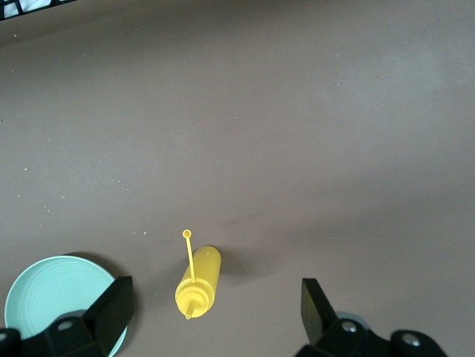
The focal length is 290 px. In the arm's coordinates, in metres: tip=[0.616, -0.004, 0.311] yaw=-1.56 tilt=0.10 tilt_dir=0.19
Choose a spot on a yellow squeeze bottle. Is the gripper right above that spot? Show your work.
Yellow squeeze bottle: pixel (199, 282)
Spot straight below the gripper: (234, 212)
Error right in the picture ≈ -0.040 m
Error up in the picture ≈ -0.067 m
Picture right, in the arm's axes = (cos(yaw), sin(yaw)) = (cos(-1.56), sin(-1.56)) = (0.011, -1.000)
Picture up, in the arm's axes = (-sin(yaw), cos(yaw)) = (1.000, 0.011)
Move = error right × picture right + error up × picture up = -0.040 × (0.011, -1.000) + (-0.067) × (1.000, 0.011) = (-0.067, 0.039) m
New position = tip + move = (0.616, -0.004) + (-0.067, 0.039) = (0.549, 0.035) m
Distance to move = √((-0.067)² + 0.039²) = 0.078 m
Lined up (within 0.02 m)? 0.078 ≥ 0.02, so no
